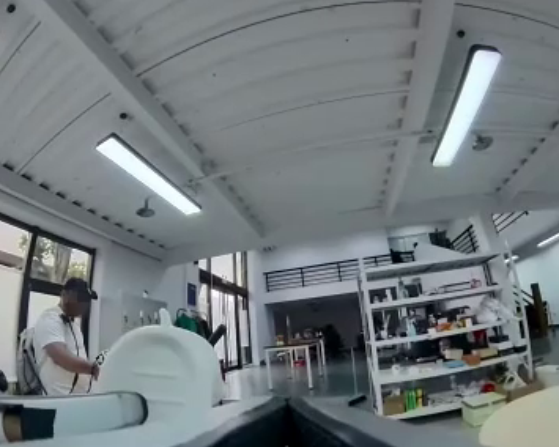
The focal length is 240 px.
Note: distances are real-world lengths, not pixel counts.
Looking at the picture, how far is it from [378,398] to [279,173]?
2.69 m

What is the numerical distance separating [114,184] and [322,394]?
3.82 metres

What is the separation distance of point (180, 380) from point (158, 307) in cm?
352.9

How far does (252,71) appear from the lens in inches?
62.50

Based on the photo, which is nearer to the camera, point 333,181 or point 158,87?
point 158,87

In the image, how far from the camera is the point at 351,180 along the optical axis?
2.82 m

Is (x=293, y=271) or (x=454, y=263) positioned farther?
(x=293, y=271)

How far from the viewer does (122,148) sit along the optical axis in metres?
1.55

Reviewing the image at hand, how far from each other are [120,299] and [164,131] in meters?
2.07

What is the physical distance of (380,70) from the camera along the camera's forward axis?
1592 millimetres

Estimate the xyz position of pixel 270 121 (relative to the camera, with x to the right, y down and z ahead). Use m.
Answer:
(-0.082, -0.866, 2.015)

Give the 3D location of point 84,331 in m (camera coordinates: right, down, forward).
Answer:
(-2.599, 1.256, 2.379)

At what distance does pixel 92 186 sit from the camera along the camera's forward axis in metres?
2.34

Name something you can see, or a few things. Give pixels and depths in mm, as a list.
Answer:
- soap dish (162, 359): 147 mm

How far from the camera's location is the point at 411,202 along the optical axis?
329.8cm

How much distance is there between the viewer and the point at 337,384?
3.15 metres

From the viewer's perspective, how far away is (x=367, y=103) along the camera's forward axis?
1.86 metres
